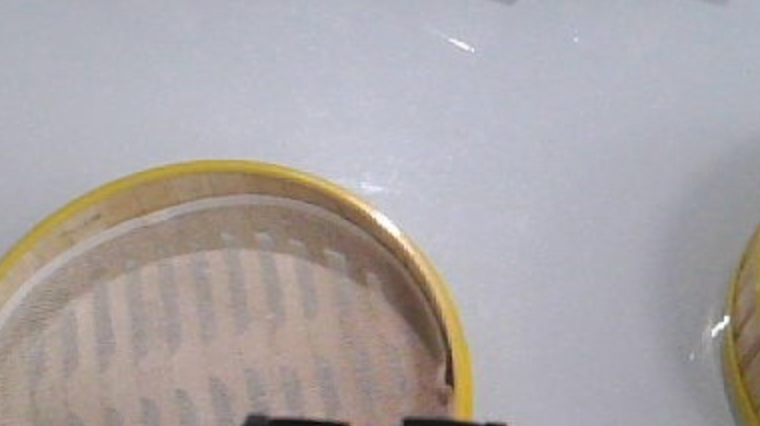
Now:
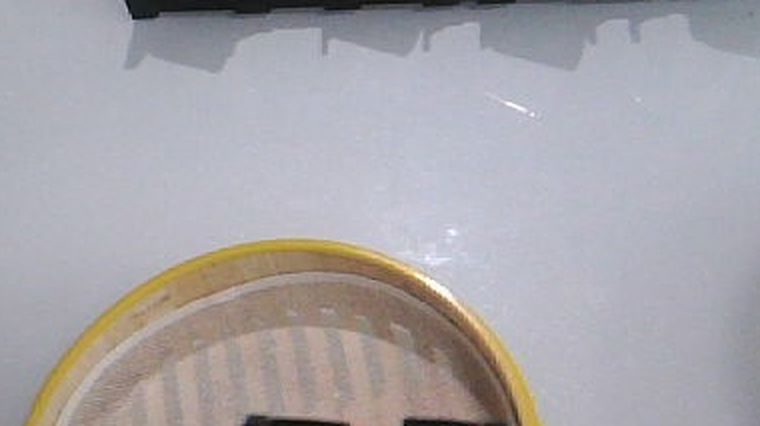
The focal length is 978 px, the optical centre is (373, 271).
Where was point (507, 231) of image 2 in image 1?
[442, 161]
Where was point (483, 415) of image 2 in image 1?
[412, 337]
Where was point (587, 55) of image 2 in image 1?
out of view
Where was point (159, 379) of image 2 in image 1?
[89, 298]
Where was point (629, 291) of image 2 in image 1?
[559, 222]
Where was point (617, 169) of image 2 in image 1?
[552, 103]
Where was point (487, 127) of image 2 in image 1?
[425, 57]
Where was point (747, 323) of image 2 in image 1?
[670, 254]
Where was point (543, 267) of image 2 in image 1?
[476, 197]
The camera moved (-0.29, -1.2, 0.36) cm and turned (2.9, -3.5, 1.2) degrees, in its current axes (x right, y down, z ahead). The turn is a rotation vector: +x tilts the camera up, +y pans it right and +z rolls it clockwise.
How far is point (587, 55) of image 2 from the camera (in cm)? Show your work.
In image 1: out of view, so can't triangulate
Depth ~ 57.5 cm
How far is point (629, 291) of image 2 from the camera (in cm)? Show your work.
In image 1: (559, 222)
Lens distortion: small
Without the rotation = (559, 222) rotated by (-2.9, 3.5, -1.2) degrees = (621, 267)
Shift in y = 267 - 291 = -24 px
Pixels from centre = 267 - 271 = -4 px
Depth = (focal length * move down - pixels from centre * move ahead) / shift = (978 * (-1.2) - (-4) * 0.36) / (-24) = (-1173.6 - (-1.44)) / (-24) = -1172.16 / (-24) = 48.8 cm
